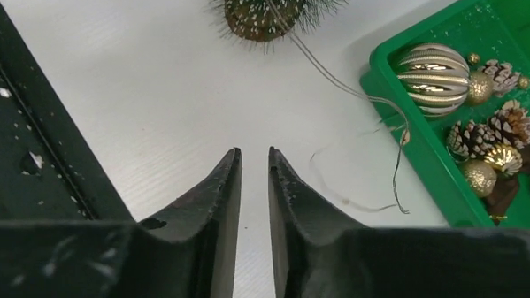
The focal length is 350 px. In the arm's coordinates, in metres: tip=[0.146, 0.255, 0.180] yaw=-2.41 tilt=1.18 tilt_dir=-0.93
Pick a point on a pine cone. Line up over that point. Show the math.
Pine cone: at (503, 73)
Going straight down, the gripper lands at: (215, 186)
Offset right in the image ≈ 0.291 m
Offset up in the image ≈ 0.119 m
Image right, in the arm's axes = (cos(yaw), sin(yaw)) = (cos(-2.41), sin(-2.41)) = (-0.744, -0.668)
Image up, in the arm's axes = (-sin(yaw), cos(yaw)) = (0.668, -0.744)
Move = offset right × image right + offset up × image up = 0.291 × (-0.744, -0.668) + 0.119 × (0.668, -0.744) = (-0.137, -0.283) m
New position = tip + move = (0.146, 0.255) + (-0.137, -0.283) = (0.009, -0.028) m
Distance to move = √((-0.137)² + (-0.283)²) = 0.314 m
Lined up already (within 0.02 m)? 0.314 ≥ 0.02, so no
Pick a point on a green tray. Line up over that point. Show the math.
Green tray: at (498, 22)
Going straight down, the gripper lands at: (215, 186)
Offset right in the image ≈ 0.335 m
Offset up in the image ≈ 0.203 m
Image right, in the arm's axes = (cos(yaw), sin(yaw)) = (cos(-2.41), sin(-2.41)) = (-0.744, -0.668)
Image up, in the arm's axes = (-sin(yaw), cos(yaw)) = (0.668, -0.744)
Move = offset right × image right + offset up × image up = 0.335 × (-0.744, -0.668) + 0.203 × (0.668, -0.744) = (-0.114, -0.375) m
New position = tip + move = (0.146, 0.255) + (-0.114, -0.375) = (0.032, -0.120) m
Distance to move = √((-0.114)² + (-0.375)²) = 0.392 m
Lined up already (within 0.02 m)? 0.392 ≥ 0.02, so no
